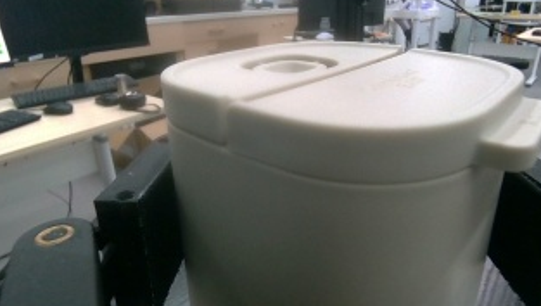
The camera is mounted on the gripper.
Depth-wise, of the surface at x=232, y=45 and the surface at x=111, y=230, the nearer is the surface at x=111, y=230.
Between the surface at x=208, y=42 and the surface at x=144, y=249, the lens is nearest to the surface at x=144, y=249.
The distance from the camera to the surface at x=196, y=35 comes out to 259 centimetres.
